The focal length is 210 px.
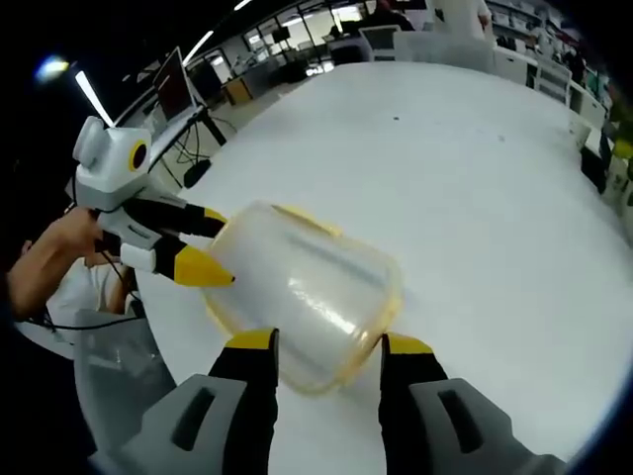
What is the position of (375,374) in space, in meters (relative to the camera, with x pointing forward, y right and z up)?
(0.151, 0.044, -0.117)

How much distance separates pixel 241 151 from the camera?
1.523 feet

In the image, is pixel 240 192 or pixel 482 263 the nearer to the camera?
pixel 482 263

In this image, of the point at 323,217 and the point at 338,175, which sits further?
the point at 338,175

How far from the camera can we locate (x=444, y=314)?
15.9 centimetres

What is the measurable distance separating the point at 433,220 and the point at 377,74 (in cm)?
64.6

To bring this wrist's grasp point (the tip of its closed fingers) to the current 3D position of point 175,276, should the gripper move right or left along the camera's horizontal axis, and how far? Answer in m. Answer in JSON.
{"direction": "left", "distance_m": 0.127}

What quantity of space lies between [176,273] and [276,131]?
447 mm

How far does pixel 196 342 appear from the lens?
0.221 metres

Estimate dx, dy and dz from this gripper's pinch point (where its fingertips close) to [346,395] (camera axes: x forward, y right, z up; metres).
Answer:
(0.021, 0.008, -0.082)

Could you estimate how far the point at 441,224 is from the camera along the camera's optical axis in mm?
204

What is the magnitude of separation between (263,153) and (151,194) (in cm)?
29.4

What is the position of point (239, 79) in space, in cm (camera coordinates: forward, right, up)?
(325.5, -183.3, 347.4)

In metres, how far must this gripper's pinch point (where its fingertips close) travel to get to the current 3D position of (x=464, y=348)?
0.118

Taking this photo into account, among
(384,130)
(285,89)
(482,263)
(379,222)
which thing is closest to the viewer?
(482,263)

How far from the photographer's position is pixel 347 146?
0.328 metres

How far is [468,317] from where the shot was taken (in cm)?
14.8

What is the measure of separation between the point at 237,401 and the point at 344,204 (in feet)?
0.790

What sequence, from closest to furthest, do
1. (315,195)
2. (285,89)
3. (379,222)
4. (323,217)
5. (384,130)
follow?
(379,222)
(323,217)
(315,195)
(384,130)
(285,89)

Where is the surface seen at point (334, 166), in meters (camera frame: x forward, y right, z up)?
(0.308, 0.015, 0.113)

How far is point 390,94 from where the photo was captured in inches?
16.21

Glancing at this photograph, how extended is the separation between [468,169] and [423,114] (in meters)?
0.180

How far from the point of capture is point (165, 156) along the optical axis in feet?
2.288

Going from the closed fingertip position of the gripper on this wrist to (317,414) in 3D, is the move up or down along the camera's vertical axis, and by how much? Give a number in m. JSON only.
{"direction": "down", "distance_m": 0.104}

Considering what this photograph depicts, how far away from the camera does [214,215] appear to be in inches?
7.89

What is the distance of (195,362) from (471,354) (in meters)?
0.318

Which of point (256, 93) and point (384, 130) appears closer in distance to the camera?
point (384, 130)
